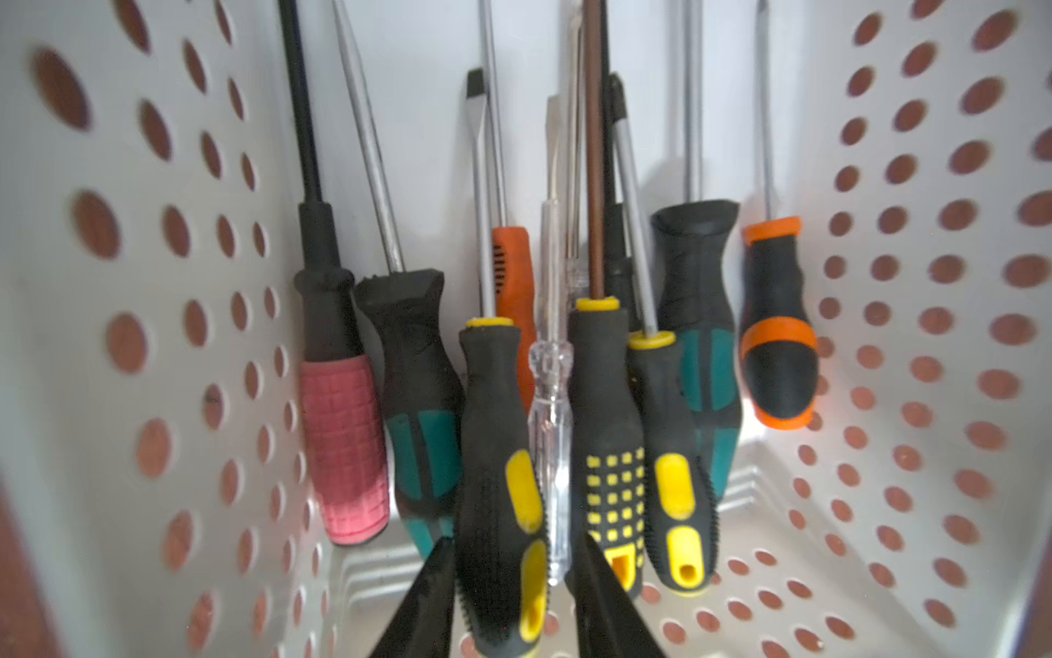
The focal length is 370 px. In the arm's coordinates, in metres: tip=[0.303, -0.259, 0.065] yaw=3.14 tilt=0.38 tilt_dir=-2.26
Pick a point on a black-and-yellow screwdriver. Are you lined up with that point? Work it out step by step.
Black-and-yellow screwdriver: at (492, 410)
Spot straight below the gripper: (514, 550)
Offset right in the picture: about -0.002 m
Offset up in the picture: about 0.031 m
Picture right, in the arm's axes = (cos(yaw), sin(yaw)) = (cos(3.14), sin(3.14)) = (-1.000, 0.002)
Picture up, in the arm's axes = (-sin(yaw), cos(yaw)) = (-0.002, -1.000)
Move = offset right * picture right + offset up * picture up = -0.002 * (-1.000, 0.002) + 0.031 * (-0.002, -1.000) = (0.002, -0.031) m
Target = tip + move = (0.303, -0.259) + (0.002, -0.031) = (0.305, -0.290) m
Length of the move = sqrt(0.002^2 + (-0.031)^2) = 0.031 m
Lined up (within 0.02 m)? 0.031 >= 0.02, so no
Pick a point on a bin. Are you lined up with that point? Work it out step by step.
Bin: at (911, 285)
Spot straight below the gripper: (514, 550)
Offset right in the picture: about 0.132 m
Offset up in the picture: about 0.061 m
Picture right, in the arm's axes = (cos(yaw), sin(yaw)) = (cos(3.14), sin(3.14)) = (-1.000, 0.002)
Picture up, in the arm's axes = (-sin(yaw), cos(yaw)) = (-0.002, -1.000)
Move = offset right * picture right + offset up * picture up = 0.132 * (-1.000, 0.002) + 0.061 * (-0.002, -1.000) = (-0.132, -0.061) m
Target = tip + move = (0.303, -0.259) + (-0.132, -0.061) = (0.171, -0.320) m
Length of the move = sqrt((-0.132)^2 + (-0.061)^2) = 0.145 m
Lined up (within 0.02 m)? 0.145 >= 0.02, so no
